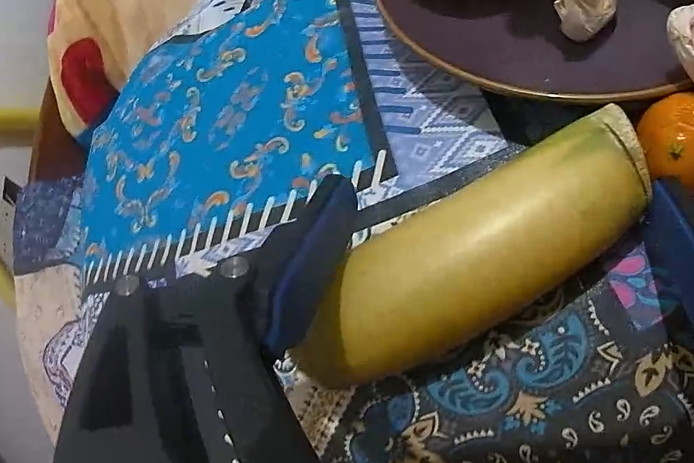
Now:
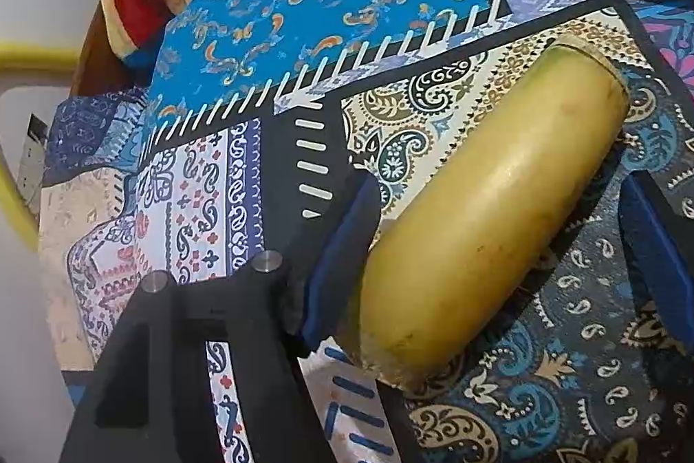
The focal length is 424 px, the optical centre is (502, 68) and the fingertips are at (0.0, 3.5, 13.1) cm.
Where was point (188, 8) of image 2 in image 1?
[105, 124]
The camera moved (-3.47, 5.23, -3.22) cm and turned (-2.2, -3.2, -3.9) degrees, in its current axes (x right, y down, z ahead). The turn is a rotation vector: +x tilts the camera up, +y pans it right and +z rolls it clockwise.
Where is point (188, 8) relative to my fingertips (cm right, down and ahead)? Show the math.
In image 1: (105, 124)
Lens distortion: too large to triangulate
Depth ~ 22.9 cm
Right of the camera ~ -21.4 cm
Down from the camera ~ -4.1 cm
From the fingertips = (right, down, depth) - fingertips = (-21.4, -4.1, 22.9) - (0.0, 3.5, 13.1) = (-21.4, -7.6, 9.8) cm
Between the fingers? no
